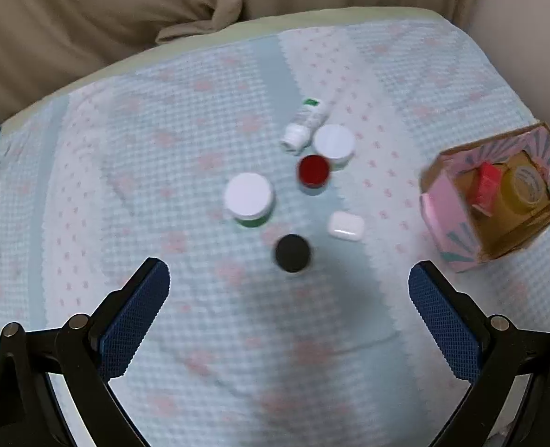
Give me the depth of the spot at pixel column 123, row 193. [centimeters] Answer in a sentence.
From where the picture was taken, the spot at pixel column 123, row 193 is about 46.6 centimeters away.

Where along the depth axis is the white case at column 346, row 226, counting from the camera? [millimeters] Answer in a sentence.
The estimated depth of the white case at column 346, row 226 from the camera is 413 millimeters.

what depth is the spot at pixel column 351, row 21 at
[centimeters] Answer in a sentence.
The camera sees the spot at pixel column 351, row 21 at a depth of 58.9 centimeters.

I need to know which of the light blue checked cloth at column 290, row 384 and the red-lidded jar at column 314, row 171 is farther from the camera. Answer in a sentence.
In this photo, of the light blue checked cloth at column 290, row 384 and the red-lidded jar at column 314, row 171, the more distant one is the red-lidded jar.

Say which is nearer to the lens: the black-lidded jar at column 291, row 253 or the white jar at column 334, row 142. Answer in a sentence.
Of the white jar at column 334, row 142 and the black-lidded jar at column 291, row 253, the one nearer the lens is the black-lidded jar.

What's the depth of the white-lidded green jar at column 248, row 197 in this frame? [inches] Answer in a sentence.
The estimated depth of the white-lidded green jar at column 248, row 197 from the camera is 15.9 inches.

